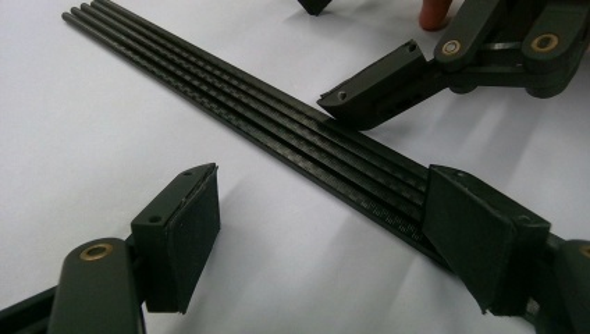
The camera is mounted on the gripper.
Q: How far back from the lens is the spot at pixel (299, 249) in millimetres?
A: 103 millimetres
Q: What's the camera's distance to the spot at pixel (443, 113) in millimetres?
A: 140 millimetres
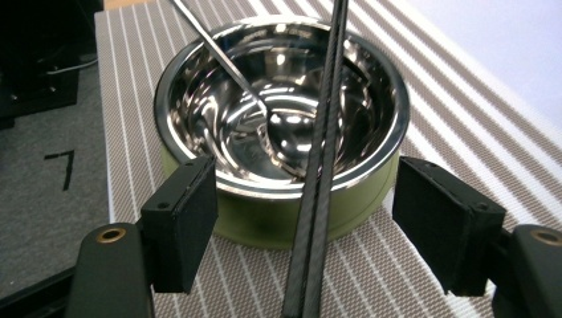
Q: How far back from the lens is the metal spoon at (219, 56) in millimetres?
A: 180 millimetres
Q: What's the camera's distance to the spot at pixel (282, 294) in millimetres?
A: 147 millimetres
